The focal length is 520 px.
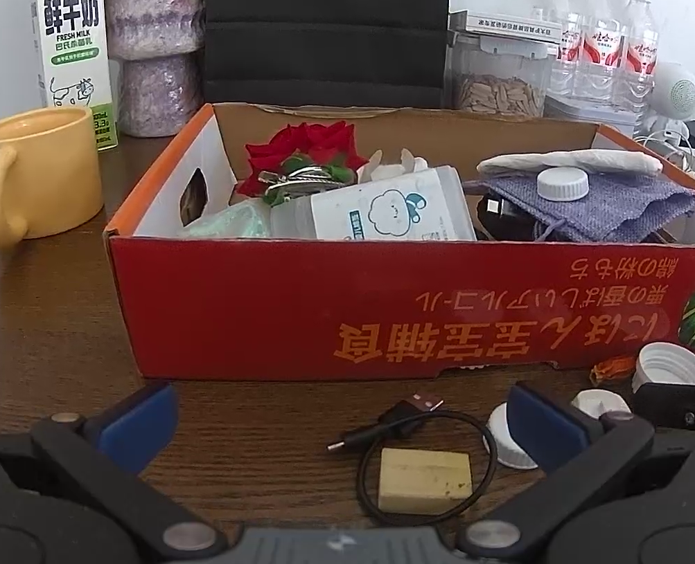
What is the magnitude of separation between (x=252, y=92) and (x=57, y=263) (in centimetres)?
30.5

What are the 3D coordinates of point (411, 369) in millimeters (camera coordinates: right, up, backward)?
(27, -38, -219)

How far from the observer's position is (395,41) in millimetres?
494

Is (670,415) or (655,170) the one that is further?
(655,170)

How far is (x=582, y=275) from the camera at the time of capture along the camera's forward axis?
0.197 m

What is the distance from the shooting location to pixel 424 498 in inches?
6.26

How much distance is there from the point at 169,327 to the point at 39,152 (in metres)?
0.196

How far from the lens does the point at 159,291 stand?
189mm

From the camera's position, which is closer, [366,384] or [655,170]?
[366,384]

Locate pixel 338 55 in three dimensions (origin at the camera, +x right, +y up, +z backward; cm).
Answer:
(-0.9, 23.6, -50.2)

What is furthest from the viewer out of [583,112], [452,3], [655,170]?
[452,3]

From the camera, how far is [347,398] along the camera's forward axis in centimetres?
21.4

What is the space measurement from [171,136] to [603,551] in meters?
0.578

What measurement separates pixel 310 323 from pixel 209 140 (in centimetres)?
20.3

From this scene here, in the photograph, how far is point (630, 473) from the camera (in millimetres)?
77

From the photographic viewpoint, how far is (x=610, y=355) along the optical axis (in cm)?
22.8

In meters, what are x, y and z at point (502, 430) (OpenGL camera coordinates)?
(0.059, -0.057, -0.187)

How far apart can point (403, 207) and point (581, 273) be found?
0.079 meters

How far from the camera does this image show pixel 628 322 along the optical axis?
0.707 ft

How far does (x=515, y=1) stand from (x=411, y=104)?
0.749ft

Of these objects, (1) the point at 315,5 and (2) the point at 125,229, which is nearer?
(2) the point at 125,229

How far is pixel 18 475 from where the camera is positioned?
7.8 centimetres

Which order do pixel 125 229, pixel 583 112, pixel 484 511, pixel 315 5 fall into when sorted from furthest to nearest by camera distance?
pixel 583 112
pixel 315 5
pixel 125 229
pixel 484 511
